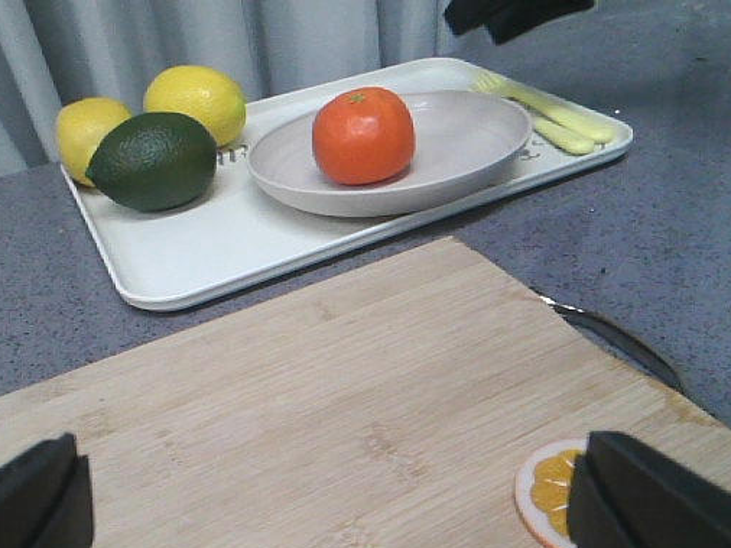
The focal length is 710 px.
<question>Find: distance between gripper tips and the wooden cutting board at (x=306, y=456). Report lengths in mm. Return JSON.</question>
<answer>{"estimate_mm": 173}</answer>
